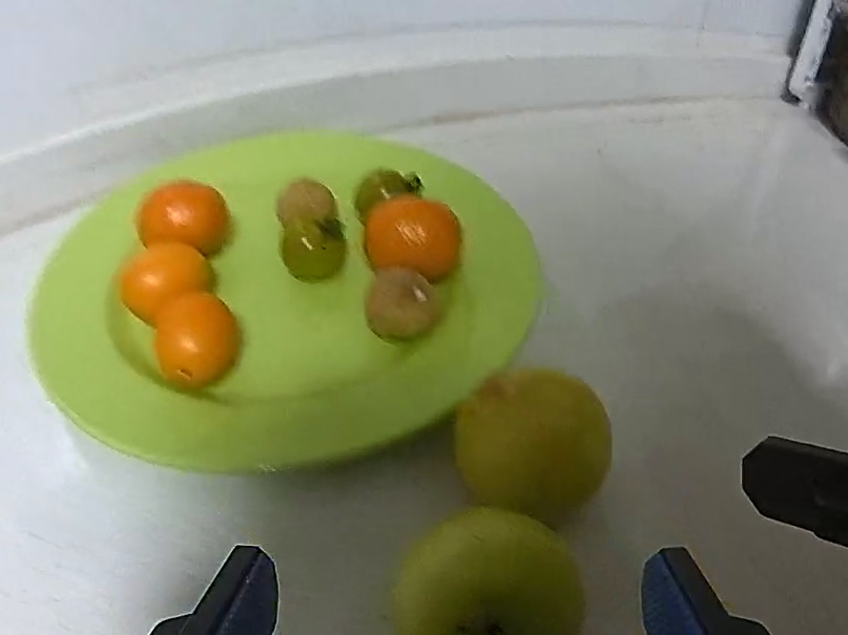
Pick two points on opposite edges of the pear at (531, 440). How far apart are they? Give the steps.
Actual span ≈ 4.9 cm
Endpoints: (455, 417), (609, 464)
Span in the image = sqrt((609 - 455)^2 + (464 - 417)^2) = 161 px
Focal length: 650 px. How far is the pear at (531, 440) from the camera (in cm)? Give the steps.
Distance = focal length * actual span / span in the image = 650 * 4.9 / 161 = 19.8 cm
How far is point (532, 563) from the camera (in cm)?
15.1
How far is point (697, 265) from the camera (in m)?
0.320
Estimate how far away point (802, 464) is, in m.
0.122
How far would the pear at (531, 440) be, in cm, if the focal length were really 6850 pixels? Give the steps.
Distance = focal length * actual span / span in the image = 6850 * 4.9 / 161 = 208.5 cm
